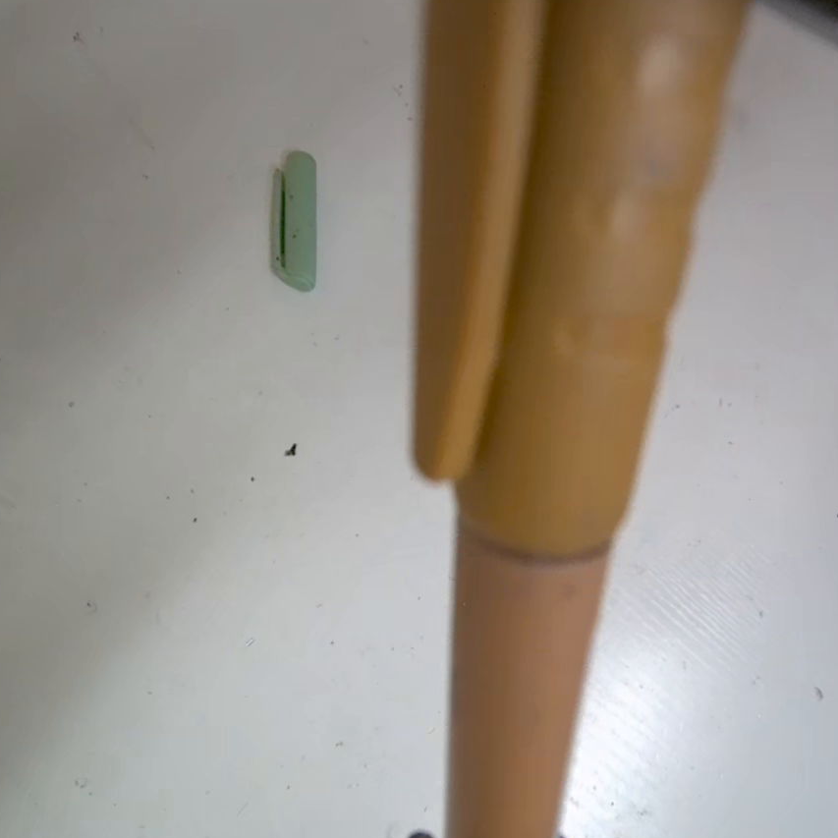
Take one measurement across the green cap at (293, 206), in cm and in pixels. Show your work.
Actual span ≈ 5.8 cm
Edge pixels: (293, 150), (293, 288)
Apparent span = 288 - 150 = 138 px
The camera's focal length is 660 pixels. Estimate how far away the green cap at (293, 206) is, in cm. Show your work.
Distance from the camera = focal length * actual span / apparent span = 660 * 5.8 / 138 = 27.7 cm
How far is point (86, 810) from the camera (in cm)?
21.0
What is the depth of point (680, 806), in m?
0.271
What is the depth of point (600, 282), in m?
0.044
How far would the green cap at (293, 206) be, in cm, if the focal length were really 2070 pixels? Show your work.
Distance from the camera = focal length * actual span / apparent span = 2070 * 5.8 / 138 = 87.0 cm
